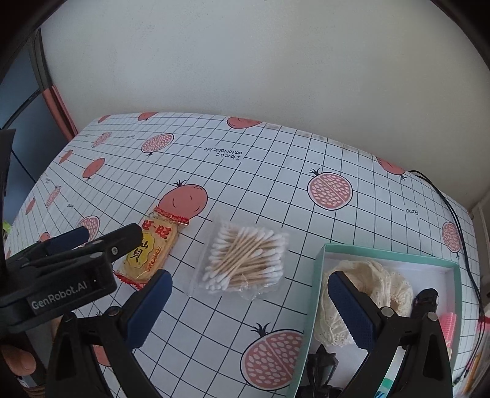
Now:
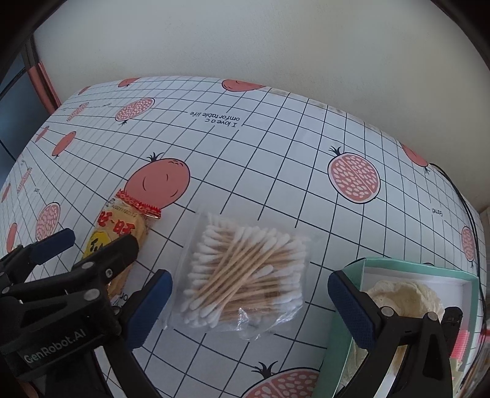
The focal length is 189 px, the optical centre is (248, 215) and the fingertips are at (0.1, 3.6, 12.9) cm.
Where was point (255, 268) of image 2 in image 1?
[251, 251]
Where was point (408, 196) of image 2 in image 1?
[380, 201]
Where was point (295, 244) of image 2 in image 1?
[277, 237]
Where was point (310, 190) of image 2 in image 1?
[293, 203]
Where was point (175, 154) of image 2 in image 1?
[196, 181]
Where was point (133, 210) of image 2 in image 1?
[168, 219]
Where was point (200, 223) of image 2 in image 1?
[215, 228]
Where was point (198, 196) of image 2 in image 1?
[214, 210]
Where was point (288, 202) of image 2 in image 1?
[276, 212]
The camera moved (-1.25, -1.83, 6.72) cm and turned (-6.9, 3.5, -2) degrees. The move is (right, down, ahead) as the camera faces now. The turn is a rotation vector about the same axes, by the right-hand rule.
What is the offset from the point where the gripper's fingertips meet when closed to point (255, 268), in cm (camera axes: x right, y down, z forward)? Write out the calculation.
Match in image 1: (251, 251)
Lens distortion: small
Corrected for the turn = (251, 251) rotated by (6.9, -3.5, 2) degrees = (239, 228)
Disparity in y = 228 − 268 = -40 px
Pixels from centre = 228 − 215 = 13 px
Depth = (focal length × move down − pixels from centre × move ahead) ÷ disparity = (189 × (-1.83) − 13 × 6.72) ÷ (-40) = (-345.87 − 87.36) ÷ (-40) = -433.23 ÷ (-40) = 10.8 cm
Right of the camera = (x − centre x) × depth ÷ focal length = (255 − 248) × 10.8 ÷ 189 = 0.4 cm
Down from the camera = (y − centre y) × depth ÷ focal length = (268 − 215) × 10.8 ÷ 189 = 3.0 cm
Offset = (right, down, depth) − fingertips = (0.4, 3.0, 10.8) − (0.1, 3.6, 12.9) = (0.3, -0.6, -2.1) cm
Would closing now pinch that exact spot? maybe
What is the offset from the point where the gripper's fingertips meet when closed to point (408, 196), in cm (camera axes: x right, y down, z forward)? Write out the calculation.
Match in image 1: (380, 201)
Lens distortion: too large to triangulate
Depth ≈ 16.0 cm
Right of the camera ≈ 18.7 cm
Down from the camera ≈ -2.3 cm
Offset = (right, down, depth) − fingertips = (18.7, -2.3, 16.0) − (0.1, 3.6, 12.9) = (18.6, -5.9, 3.1) cm
Would closing now pinch that exact spot? no
